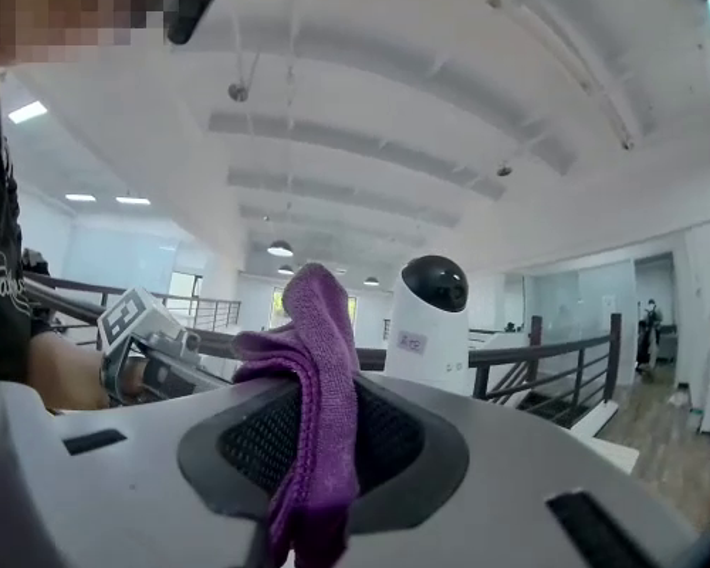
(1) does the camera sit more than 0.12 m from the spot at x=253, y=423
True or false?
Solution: False
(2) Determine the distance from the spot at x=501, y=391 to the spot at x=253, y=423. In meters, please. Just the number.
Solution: 1.41
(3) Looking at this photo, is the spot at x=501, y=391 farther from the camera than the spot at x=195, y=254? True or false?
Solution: False
